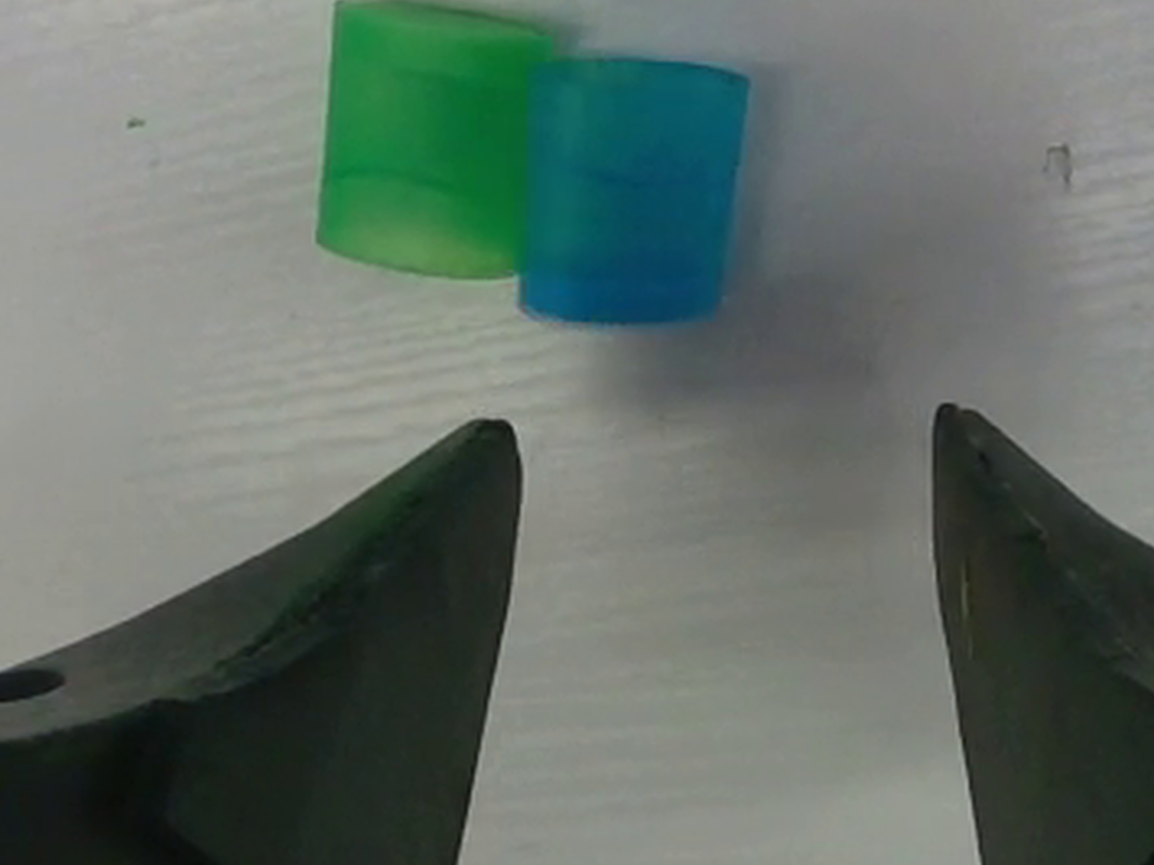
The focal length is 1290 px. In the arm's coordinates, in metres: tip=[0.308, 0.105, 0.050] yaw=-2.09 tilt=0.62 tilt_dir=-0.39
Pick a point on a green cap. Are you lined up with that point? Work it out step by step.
Green cap: at (424, 173)
Going straight down, the gripper lands at: (745, 375)
Gap right in the picture ≈ -0.037 m
Gap up in the picture ≈ 0.030 m
Picture right, in the arm's axes = (cos(yaw), sin(yaw)) = (cos(-2.09), sin(-2.09)) = (-0.496, -0.868)
Picture up, in the arm's axes = (-sin(yaw), cos(yaw)) = (0.868, -0.496)
Move = gap right · picture right + gap up · picture up = -0.037 · (-0.496, -0.868) + 0.030 · (0.868, -0.496) = (0.044, 0.017) m
New position = tip + move = (0.308, 0.105) + (0.044, 0.017) = (0.352, 0.122) m
Length of the move = √(0.044² + 0.017²) = 0.047 m
Lined up (within 0.02 m)? 0.047 ≥ 0.02, so no
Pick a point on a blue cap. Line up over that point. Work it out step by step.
Blue cap: at (635, 138)
Going straight down, the gripper lands at: (745, 375)
Gap right in the picture ≈ -0.011 m
Gap up in the picture ≈ 0.034 m
Picture right, in the arm's axes = (cos(yaw), sin(yaw)) = (cos(-2.09), sin(-2.09)) = (-0.496, -0.868)
Picture up, in the arm's axes = (-sin(yaw), cos(yaw)) = (0.868, -0.496)
Move = gap right · picture right + gap up · picture up = -0.011 · (-0.496, -0.868) + 0.034 · (0.868, -0.496) = (0.035, -0.007) m
New position = tip + move = (0.308, 0.105) + (0.035, -0.007) = (0.343, 0.098) m
Length of the move = √(0.035² + (-0.007)²) = 0.036 m
Lined up already (within 0.02 m)? 0.036 ≥ 0.02, so no
